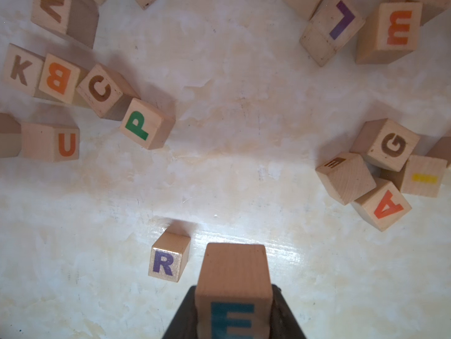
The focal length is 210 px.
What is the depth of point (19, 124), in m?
0.21
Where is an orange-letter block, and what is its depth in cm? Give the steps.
Pixel: (382, 205)
Edge pixels: (369, 191), (395, 222)
Size in the image = sqrt((395 - 369)**2 + (222 - 191)**2) = 40 px
Real size ~ 3.2 cm
Depth = focal length * real size / size in the image = 210 * 3.2 / 40 = 16.8 cm
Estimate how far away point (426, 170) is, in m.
0.16
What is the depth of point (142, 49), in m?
0.19
